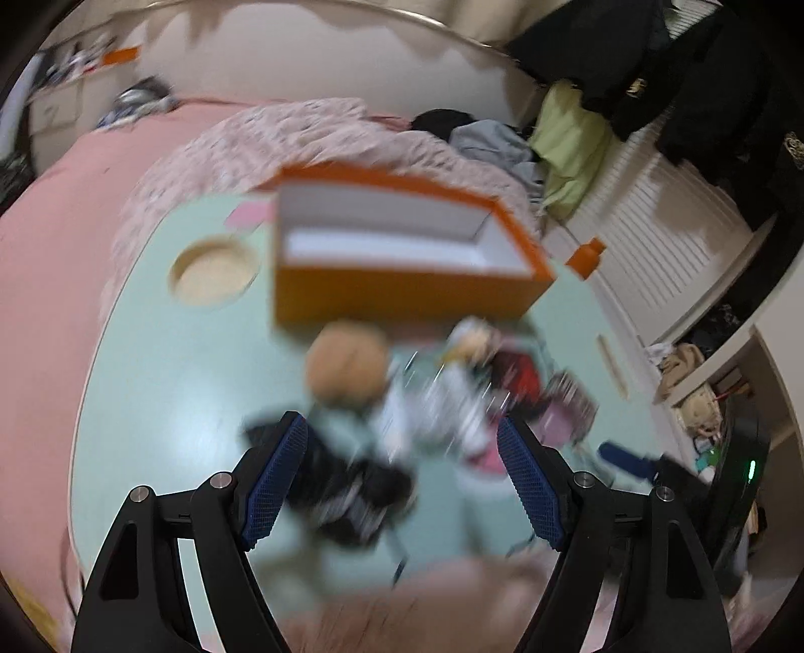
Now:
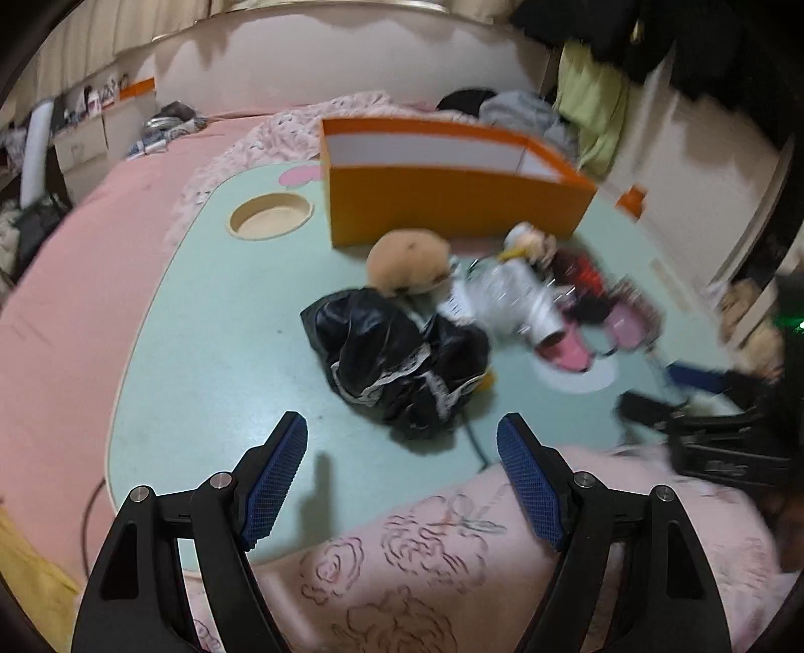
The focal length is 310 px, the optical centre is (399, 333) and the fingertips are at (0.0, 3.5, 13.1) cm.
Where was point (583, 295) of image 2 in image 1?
[517, 401]
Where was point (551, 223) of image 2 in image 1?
[502, 307]
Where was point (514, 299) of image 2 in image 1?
[447, 411]
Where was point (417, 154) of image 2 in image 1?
[376, 210]
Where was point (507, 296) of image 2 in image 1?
[441, 411]
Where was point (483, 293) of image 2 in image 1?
[417, 410]
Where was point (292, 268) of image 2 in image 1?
[231, 351]
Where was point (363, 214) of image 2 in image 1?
[308, 299]
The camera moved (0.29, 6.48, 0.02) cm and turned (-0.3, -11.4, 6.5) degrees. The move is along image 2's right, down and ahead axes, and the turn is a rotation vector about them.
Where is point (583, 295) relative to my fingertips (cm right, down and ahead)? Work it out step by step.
Match in image 1: (517, 401)
Lens distortion: too large to triangulate
Estimated depth ≈ 18.9 cm
Right of the camera ≈ 13.0 cm
Down from the camera ≈ -2.7 cm
From the fingertips = (right, down, depth) - fingertips = (13.0, -2.7, 18.9) - (0.0, 3.5, 13.1) = (13.0, -6.2, 5.8) cm
Is that point where the fingertips would close? no
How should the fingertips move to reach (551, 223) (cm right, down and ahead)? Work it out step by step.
Match in image 1: (502, 307)
Lens distortion: too large to triangulate
Estimated depth ≈ 23.7 cm
Right of the camera ≈ 13.5 cm
Down from the camera ≈ -9.7 cm
From the fingertips = (right, down, depth) - fingertips = (13.5, -9.7, 23.7) - (0.0, 3.5, 13.1) = (13.5, -13.2, 10.6) cm
Is that point where the fingertips would close? no
